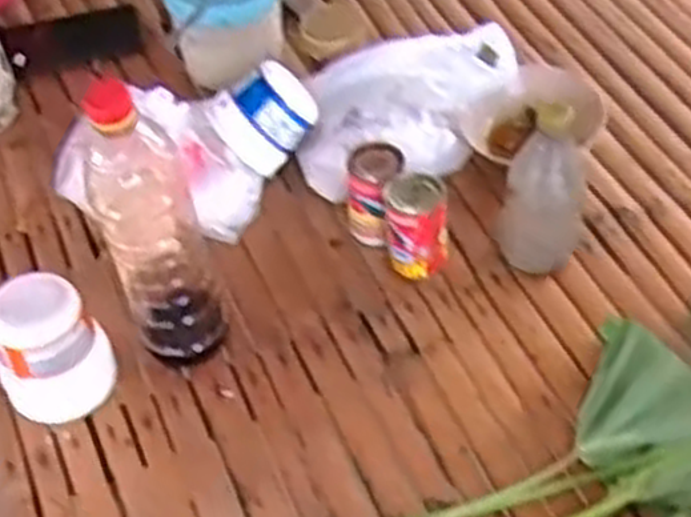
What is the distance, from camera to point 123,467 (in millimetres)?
866

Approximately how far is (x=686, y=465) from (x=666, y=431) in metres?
0.03

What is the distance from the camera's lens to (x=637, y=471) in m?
0.80

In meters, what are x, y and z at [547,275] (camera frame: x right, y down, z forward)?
(0.183, 0.016, 0.955)

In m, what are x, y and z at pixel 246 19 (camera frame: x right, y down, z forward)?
(-0.098, -0.236, 1.074)

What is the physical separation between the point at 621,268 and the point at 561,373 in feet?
0.45

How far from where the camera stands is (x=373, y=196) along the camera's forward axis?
0.93m

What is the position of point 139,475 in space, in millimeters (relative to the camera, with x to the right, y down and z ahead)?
(-170, 179, 863)

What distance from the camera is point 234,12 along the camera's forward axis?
42.29 inches

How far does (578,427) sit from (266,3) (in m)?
0.55

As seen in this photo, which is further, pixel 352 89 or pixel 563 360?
pixel 352 89

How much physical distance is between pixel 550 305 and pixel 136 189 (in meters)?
0.37

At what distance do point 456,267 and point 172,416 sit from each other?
0.947ft

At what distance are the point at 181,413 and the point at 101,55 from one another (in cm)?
49.5

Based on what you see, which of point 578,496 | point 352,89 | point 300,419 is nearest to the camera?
point 578,496

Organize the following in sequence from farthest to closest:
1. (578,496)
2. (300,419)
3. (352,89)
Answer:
(352,89), (300,419), (578,496)

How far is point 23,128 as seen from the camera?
3.839 ft

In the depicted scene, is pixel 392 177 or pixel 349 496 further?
pixel 392 177

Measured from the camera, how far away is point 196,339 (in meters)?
0.91

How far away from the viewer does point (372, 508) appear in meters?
0.82

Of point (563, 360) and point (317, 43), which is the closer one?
point (563, 360)

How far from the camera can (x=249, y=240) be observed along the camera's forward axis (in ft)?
3.34

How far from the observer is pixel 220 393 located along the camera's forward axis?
90.8 centimetres
